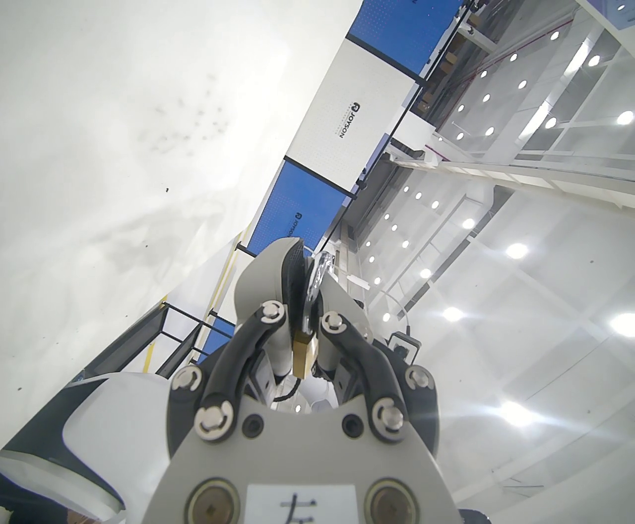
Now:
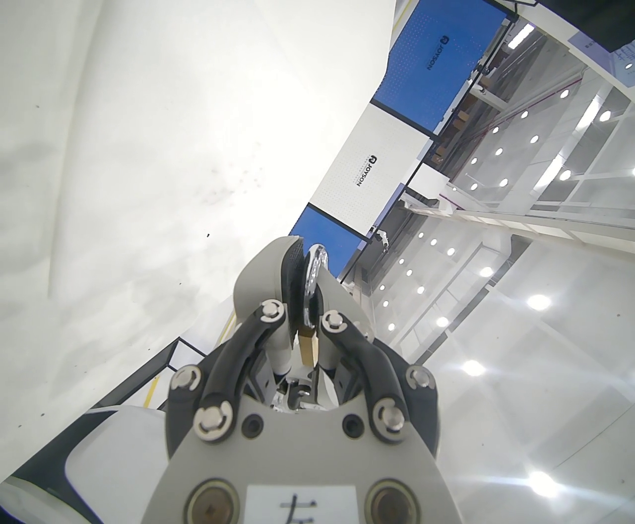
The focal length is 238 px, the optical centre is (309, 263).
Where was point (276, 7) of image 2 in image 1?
out of view
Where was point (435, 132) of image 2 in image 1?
[421, 75]
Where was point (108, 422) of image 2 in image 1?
[101, 389]
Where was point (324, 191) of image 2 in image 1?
[302, 143]
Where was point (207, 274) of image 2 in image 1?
[177, 235]
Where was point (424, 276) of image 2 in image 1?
[409, 230]
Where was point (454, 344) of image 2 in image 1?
[435, 293]
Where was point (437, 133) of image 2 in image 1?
[424, 76]
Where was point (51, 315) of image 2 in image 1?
[0, 284]
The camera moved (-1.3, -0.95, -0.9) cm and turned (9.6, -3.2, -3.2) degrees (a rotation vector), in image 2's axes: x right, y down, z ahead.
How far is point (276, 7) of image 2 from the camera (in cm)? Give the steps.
Same point in image 1: out of view, so can't triangulate
Estimated depth ≈ 14.1 cm
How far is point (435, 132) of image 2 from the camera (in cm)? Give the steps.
Same point in image 1: (421, 75)
Lens distortion: too large to triangulate
Estimated depth ≈ 284.9 cm
